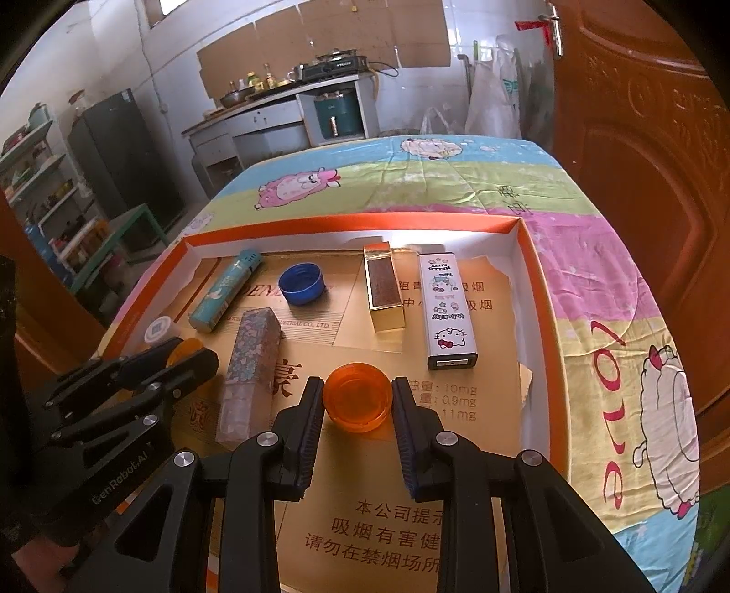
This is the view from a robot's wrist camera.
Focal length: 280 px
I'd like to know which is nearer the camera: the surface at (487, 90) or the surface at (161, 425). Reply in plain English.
Looks like the surface at (161, 425).
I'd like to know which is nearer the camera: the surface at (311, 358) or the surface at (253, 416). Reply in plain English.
Looks like the surface at (253, 416).
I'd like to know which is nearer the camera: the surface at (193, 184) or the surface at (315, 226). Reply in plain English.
Looks like the surface at (315, 226).
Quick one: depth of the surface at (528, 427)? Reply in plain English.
Maybe 0.105 m.
